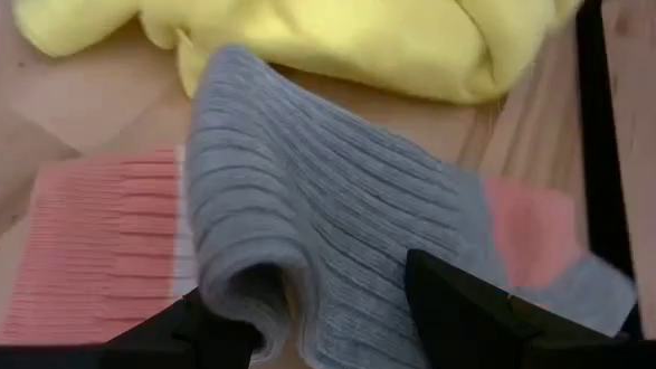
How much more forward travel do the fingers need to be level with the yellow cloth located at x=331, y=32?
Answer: 6.7 cm
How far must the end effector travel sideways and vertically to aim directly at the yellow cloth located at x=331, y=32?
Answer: 0.0 cm to the left / 6.8 cm up
